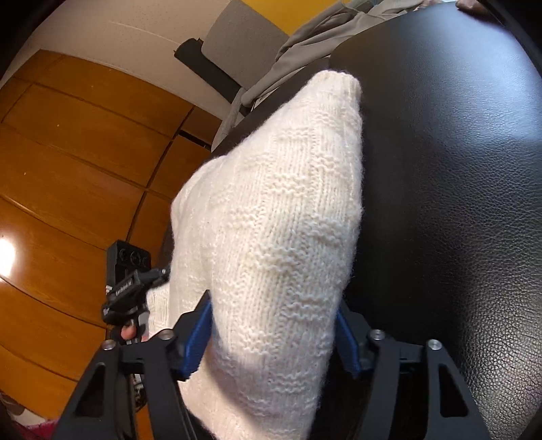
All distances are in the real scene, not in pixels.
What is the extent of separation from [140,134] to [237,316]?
4.678 feet

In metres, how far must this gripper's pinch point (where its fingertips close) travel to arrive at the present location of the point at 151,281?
0.17

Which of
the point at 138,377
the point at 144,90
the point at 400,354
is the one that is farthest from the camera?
the point at 144,90

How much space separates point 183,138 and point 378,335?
1494 mm

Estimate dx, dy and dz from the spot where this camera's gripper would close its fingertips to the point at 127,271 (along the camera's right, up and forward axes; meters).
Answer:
(-0.216, -0.016, 0.124)

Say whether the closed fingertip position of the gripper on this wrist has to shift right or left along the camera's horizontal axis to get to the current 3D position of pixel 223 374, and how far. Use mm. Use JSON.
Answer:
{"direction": "left", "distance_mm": 26}

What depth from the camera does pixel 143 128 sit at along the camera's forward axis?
3.383 ft

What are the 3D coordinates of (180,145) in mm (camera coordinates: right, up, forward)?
(-610, 614, 1192)

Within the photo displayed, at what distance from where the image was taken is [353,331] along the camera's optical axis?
0.08 m

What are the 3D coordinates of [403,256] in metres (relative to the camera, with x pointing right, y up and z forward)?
(0.074, -0.011, 0.099)

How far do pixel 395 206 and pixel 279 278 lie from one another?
0.09 meters

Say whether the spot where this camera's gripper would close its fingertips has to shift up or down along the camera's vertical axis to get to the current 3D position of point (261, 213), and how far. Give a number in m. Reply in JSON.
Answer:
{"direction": "up", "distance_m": 0.047}

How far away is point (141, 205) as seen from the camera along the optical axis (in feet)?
3.33

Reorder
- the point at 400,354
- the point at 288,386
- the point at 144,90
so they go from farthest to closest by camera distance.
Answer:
the point at 144,90 → the point at 288,386 → the point at 400,354

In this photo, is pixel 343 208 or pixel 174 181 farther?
pixel 174 181

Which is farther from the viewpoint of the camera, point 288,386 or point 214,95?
point 214,95

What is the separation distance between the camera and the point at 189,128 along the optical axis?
120.8 cm

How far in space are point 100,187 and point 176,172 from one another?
0.50m

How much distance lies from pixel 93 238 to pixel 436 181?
128.6cm

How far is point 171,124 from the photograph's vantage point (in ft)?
3.81

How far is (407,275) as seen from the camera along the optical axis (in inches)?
3.68

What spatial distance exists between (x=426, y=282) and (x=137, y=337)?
1.033 feet

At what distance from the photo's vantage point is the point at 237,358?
84 mm

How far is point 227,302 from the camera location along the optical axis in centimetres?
9.4

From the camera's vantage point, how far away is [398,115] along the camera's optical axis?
0.12 meters

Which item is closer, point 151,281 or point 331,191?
point 331,191

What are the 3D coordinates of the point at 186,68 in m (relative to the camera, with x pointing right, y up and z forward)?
(-0.580, 1.157, 0.980)
